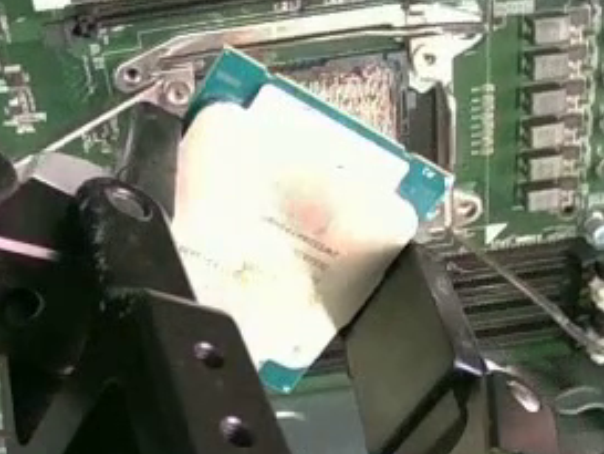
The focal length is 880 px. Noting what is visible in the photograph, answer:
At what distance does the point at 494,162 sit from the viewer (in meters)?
0.271

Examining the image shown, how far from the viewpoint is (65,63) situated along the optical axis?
0.241m

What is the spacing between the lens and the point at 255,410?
0.082m

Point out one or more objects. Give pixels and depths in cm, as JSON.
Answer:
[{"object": "cpu", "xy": [297, 209], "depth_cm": 14.5}, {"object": "socket", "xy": [370, 89], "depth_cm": 25.2}]

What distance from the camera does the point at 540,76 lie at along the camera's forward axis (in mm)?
254

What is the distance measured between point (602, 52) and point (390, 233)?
14.1 centimetres

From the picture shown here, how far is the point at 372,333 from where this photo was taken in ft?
0.487

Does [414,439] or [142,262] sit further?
[414,439]

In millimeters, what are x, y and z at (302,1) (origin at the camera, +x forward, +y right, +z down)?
(241, 0, -61)

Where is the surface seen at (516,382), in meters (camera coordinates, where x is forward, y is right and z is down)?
(0.126, 0.030, 0.022)

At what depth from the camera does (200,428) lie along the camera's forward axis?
7.5cm

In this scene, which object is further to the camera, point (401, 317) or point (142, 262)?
point (401, 317)

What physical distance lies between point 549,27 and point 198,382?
0.645ft

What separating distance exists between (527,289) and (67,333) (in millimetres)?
213

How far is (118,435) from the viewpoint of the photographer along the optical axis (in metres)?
0.084

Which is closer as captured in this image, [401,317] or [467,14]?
[401,317]

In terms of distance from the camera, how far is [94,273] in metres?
0.097

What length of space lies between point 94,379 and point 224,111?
0.058 meters
